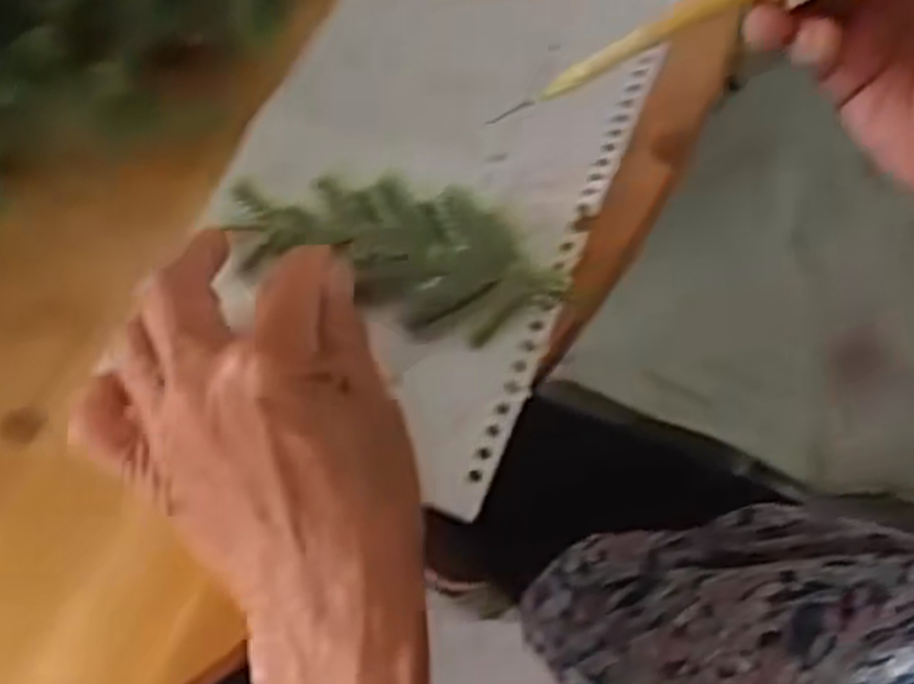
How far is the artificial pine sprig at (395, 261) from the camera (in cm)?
35.0
